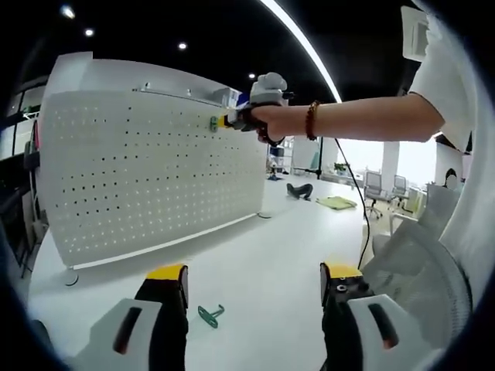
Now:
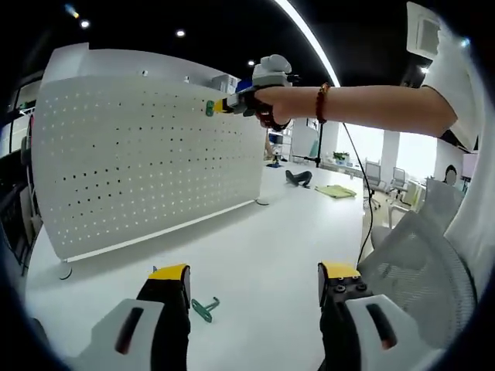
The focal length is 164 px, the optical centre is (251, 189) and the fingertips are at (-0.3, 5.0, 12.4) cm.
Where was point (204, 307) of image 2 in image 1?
[210, 313]
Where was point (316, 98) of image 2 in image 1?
[306, 116]
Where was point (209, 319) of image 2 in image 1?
[215, 325]
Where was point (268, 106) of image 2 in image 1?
[264, 123]
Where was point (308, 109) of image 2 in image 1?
[300, 126]
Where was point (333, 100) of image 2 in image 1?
[323, 117]
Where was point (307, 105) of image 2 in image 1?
[298, 123]
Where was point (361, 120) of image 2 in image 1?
[351, 134]
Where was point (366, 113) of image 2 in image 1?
[356, 126]
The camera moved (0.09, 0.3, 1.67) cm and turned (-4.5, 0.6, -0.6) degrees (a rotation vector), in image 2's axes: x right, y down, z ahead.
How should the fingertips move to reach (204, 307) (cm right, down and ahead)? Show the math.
Match in image 1: (210, 313)
Lens distortion: too large to triangulate
Depth: about 19.5 cm
Right of the camera: about -7.2 cm
Down from the camera: about 18.0 cm
Offset = (right, down, depth) - fingertips = (-7.2, 18.0, 19.5) - (-0.3, 5.0, 12.4) = (-6.9, 13.0, 7.1) cm
Is that point where the fingertips would close? no
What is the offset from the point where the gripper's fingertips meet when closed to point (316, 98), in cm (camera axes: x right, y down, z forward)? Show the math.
Match in image 1: (306, 116)
Lens distortion: too large to triangulate
Depth: about 20.1 cm
Right of the camera: about 9.7 cm
Down from the camera: about -13.4 cm
Offset = (right, down, depth) - fingertips = (9.7, -13.4, 20.1) - (-0.3, 5.0, 12.4) = (10.0, -18.4, 7.7) cm
Is that point where the fingertips would close? no
